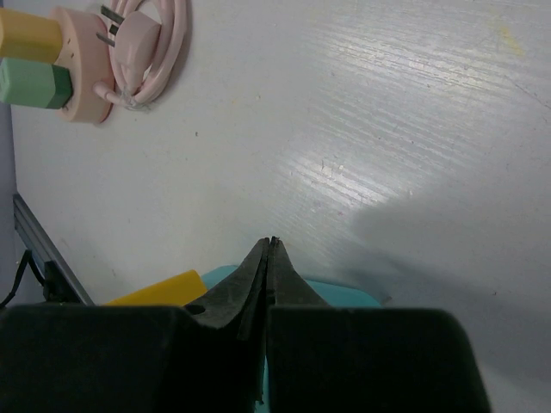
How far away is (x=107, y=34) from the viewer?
0.959 feet

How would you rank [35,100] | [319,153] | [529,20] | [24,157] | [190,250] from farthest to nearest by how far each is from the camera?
1. [24,157]
2. [35,100]
3. [190,250]
4. [319,153]
5. [529,20]

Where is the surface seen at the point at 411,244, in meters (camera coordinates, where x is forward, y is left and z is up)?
(0.148, -0.056, -0.017)

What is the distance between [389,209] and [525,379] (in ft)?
0.268

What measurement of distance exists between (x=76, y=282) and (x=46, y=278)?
0.338 ft

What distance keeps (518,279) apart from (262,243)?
0.318ft

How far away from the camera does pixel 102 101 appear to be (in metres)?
0.303

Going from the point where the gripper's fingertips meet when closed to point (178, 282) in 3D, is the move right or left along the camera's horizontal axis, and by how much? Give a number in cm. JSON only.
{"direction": "left", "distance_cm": 4.8}

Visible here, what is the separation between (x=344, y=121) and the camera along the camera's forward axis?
16.0cm

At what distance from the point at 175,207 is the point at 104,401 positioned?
0.250 meters

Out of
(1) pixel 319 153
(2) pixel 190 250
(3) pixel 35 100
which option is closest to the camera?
(1) pixel 319 153

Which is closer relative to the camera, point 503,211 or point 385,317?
point 385,317

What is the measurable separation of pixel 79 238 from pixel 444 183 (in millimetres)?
442

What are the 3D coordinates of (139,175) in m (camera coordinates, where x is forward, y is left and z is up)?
(0.300, 0.127, 0.026)

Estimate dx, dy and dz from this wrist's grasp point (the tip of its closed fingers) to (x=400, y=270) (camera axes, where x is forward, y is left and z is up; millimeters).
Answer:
(4, -59, -11)

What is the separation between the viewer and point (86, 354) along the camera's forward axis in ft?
0.102

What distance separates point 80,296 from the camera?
0.447 meters

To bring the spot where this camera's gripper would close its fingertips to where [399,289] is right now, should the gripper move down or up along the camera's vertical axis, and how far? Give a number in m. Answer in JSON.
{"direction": "down", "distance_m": 0.020}

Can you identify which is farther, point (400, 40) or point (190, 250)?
point (190, 250)

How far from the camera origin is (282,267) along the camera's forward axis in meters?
0.109

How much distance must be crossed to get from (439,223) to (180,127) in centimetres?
18.9

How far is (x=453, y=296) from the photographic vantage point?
14.0 cm

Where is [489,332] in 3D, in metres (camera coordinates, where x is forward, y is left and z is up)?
(0.132, -0.082, -0.050)

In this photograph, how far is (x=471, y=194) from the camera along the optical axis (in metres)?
0.129

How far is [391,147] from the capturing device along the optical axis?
147mm

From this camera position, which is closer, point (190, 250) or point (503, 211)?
point (503, 211)

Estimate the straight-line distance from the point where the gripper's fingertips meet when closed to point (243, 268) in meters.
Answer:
0.042
